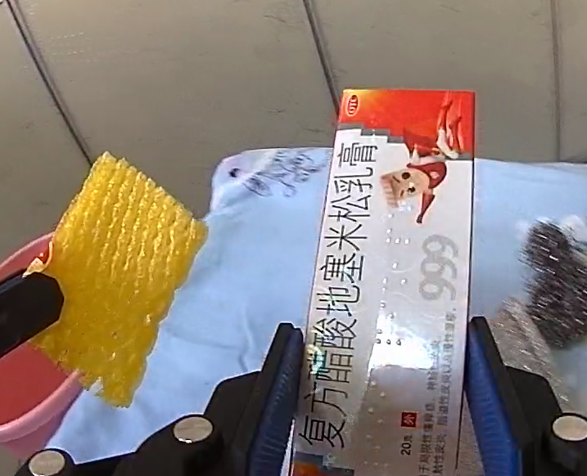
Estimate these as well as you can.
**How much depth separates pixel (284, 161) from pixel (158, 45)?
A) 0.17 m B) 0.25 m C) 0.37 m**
B)

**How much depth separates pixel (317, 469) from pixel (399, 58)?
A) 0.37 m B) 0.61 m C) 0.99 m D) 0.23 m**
B)

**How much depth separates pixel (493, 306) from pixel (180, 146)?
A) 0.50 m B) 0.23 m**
A)

